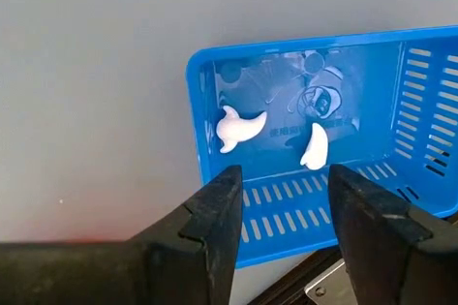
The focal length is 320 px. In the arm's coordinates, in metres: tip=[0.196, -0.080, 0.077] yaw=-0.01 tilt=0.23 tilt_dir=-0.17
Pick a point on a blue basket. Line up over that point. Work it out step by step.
Blue basket: at (394, 87)
Where the gripper would land: (238, 107)
Error right in the image ≈ 0.107 m
Error up in the image ≈ 0.005 m
Image right, in the arm's axes = (cos(yaw), sin(yaw)) = (cos(-0.01), sin(-0.01)) = (1.000, -0.010)
Image up, in the arm's axes = (-sin(yaw), cos(yaw)) = (0.010, 1.000)
Move = error right × image right + error up × image up = 0.107 × (1.000, -0.010) + 0.005 × (0.010, 1.000) = (0.107, 0.004) m
New position = tip + move = (0.196, -0.080) + (0.107, 0.004) = (0.303, -0.076) m
Length of the move = √(0.107² + 0.004²) = 0.107 m
Already lined up (within 0.02 m)? 0.107 ≥ 0.02, so no
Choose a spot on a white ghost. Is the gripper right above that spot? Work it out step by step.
White ghost: at (236, 130)
Where the gripper would land: (238, 107)
Error right in the image ≈ -0.002 m
Error up in the image ≈ -0.013 m
Image right, in the arm's axes = (cos(yaw), sin(yaw)) = (cos(-0.01), sin(-0.01)) = (1.000, -0.010)
Image up, in the arm's axes = (-sin(yaw), cos(yaw)) = (0.010, 1.000)
Move = error right × image right + error up × image up = -0.002 × (1.000, -0.010) + (-0.013) × (0.010, 1.000) = (-0.002, -0.013) m
New position = tip + move = (0.196, -0.080) + (-0.002, -0.013) = (0.194, -0.093) m
Length of the move = √((-0.002)² + (-0.013)²) = 0.013 m
Lined up (within 0.02 m)? 0.013 < 0.02, so yes
